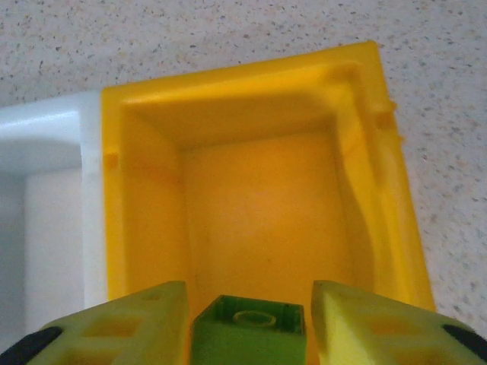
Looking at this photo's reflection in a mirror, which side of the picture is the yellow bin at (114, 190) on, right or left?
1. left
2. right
2
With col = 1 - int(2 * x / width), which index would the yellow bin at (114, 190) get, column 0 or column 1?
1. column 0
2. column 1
2
